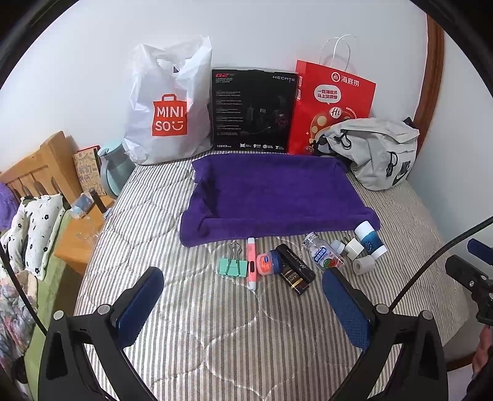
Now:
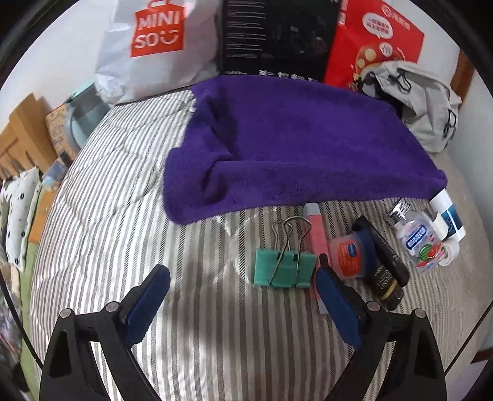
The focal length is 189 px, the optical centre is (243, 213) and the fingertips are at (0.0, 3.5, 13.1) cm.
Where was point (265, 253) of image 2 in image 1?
[224, 259]
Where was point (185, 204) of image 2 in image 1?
[189, 237]
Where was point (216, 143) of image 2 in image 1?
[205, 208]
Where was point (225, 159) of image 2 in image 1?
[209, 217]
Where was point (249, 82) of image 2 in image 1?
[229, 159]
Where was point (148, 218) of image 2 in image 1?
[171, 243]
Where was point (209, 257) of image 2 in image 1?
[200, 262]
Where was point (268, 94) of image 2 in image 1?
[242, 168]
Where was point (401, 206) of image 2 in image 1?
[310, 236]
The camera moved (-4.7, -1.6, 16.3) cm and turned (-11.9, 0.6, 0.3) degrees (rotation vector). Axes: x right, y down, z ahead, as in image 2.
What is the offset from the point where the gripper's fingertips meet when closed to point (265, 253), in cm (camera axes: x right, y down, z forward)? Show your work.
In image 1: (224, 259)
Lens distortion: small
Without the rotation = (224, 259) rotated by (11.9, -0.6, -0.3) degrees = (223, 219)
Shift in x = 223 - 265 = -42 px
Pixels from centre = 223 - 243 = -20 px
Depth = (focal length · move right - pixels from centre · move ahead) / shift = (189 · (-4.7) - (-20) · 16.3) / (-42) = (-888.3 - (-326)) / (-42) = -562.3 / (-42) = 13.4 cm
Right of the camera = (x - centre x) · depth / focal length = (265 - 243) · 13.4 / 189 = 1.6 cm
Down from the camera = (y - centre y) · depth / focal length = (253 - 213) · 13.4 / 189 = 2.8 cm
Offset = (right, down, depth) - fingertips = (1.6, 2.8, 13.4) - (0.0, 3.5, 13.1) = (1.6, -0.7, 0.3) cm
Between the fingers? yes
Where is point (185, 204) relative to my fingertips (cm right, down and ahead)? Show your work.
In image 1: (189, 237)
Lens distortion: small
Without the rotation = (189, 237) rotated by (11.9, -0.6, -0.3) degrees = (187, 198)
Shift in y = 198 - 204 = -6 px, too small to triangulate
Depth by eye ≈ 13.6 cm
Right of the camera = (x - centre x) · depth / focal length = (185 - 243) · 13.6 / 189 = -4.2 cm
Down from the camera = (y - centre y) · depth / focal length = (204 - 213) · 13.6 / 189 = -0.6 cm
Offset = (right, down, depth) - fingertips = (-4.2, -0.6, 13.6) - (0.0, 3.5, 13.1) = (-4.2, -4.1, 0.5) cm
Between the fingers? no
